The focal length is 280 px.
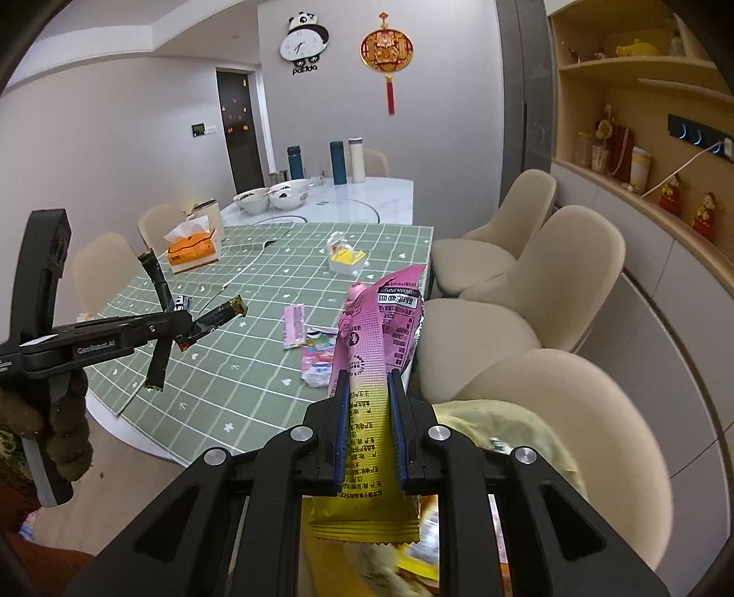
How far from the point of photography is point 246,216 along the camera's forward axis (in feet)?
3.340

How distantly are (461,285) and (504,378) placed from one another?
0.865m

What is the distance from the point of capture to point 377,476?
0.284 ft

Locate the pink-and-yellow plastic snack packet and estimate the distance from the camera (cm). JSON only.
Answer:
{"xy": [376, 368], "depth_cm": 10.8}

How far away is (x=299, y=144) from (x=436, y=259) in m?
1.515

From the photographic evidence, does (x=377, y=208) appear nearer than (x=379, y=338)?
No

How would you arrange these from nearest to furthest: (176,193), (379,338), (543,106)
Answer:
(379,338) < (543,106) < (176,193)

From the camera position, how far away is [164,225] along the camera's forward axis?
1163 mm

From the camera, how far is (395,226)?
783 mm

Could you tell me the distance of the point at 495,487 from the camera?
0.198 feet

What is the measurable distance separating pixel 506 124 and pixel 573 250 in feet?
4.751

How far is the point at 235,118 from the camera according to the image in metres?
2.962

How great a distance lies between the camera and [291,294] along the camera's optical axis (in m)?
0.553

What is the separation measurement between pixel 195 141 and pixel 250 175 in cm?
132.9

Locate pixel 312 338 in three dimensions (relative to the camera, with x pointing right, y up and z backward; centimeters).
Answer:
(-8.7, -4.7, -43.9)

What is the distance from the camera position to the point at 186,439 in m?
0.303

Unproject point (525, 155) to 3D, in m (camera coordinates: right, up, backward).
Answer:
(0.932, 0.910, -1.308)
